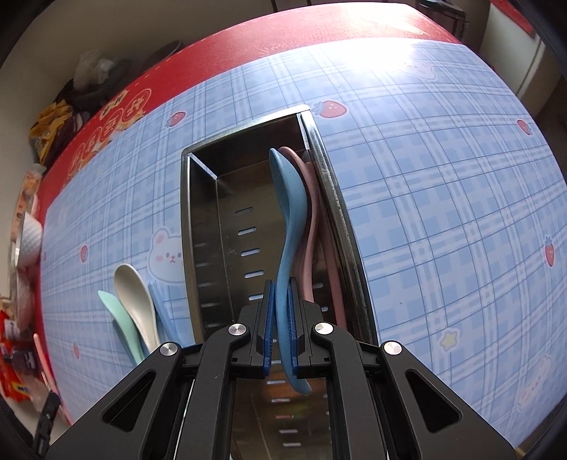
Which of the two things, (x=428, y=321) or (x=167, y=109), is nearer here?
(x=428, y=321)

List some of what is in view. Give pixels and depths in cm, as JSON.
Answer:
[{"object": "pink spoon", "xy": [310, 226], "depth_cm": 11.6}, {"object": "blue spoon", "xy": [291, 208], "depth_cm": 11.2}, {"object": "tray", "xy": [198, 230], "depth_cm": 13.3}, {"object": "blue chopstick", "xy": [159, 307], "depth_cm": 15.6}, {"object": "green spoon", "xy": [120, 318], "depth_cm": 14.1}]

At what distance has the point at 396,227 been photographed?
0.436ft

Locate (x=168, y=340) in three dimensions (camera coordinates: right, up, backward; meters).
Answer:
(-0.095, -0.090, -0.153)

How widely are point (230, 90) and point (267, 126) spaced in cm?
12.8

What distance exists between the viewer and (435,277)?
4.66 inches

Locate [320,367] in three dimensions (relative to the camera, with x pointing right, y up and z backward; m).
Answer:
(0.014, -0.044, -0.062)

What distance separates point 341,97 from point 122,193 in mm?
262

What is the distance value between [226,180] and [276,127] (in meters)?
0.06

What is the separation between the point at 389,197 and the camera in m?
0.14

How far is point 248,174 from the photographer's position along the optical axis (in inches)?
6.59

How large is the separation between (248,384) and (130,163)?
0.905 feet

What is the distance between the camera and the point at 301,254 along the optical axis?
117 millimetres

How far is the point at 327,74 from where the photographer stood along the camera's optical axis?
180mm

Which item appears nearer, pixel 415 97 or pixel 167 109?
pixel 415 97

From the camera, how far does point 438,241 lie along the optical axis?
12.3cm

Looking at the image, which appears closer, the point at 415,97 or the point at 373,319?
the point at 373,319

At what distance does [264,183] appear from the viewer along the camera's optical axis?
163 mm
